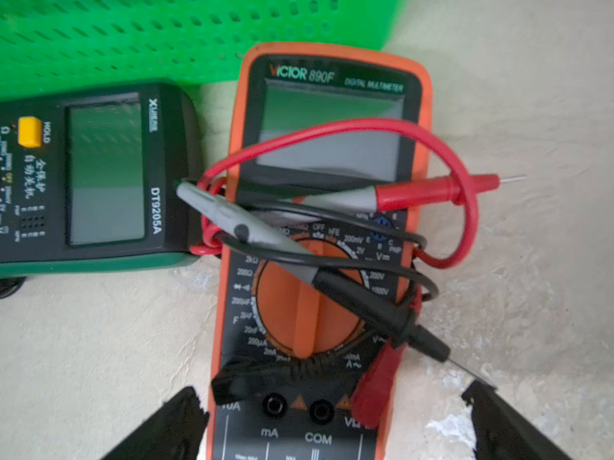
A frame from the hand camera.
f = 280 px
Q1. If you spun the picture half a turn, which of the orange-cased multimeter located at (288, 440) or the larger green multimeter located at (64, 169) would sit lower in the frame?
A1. the larger green multimeter

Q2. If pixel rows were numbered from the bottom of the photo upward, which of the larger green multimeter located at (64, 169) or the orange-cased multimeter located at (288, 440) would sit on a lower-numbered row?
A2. the orange-cased multimeter

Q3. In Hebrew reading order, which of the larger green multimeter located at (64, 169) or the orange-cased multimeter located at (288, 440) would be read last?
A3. the larger green multimeter

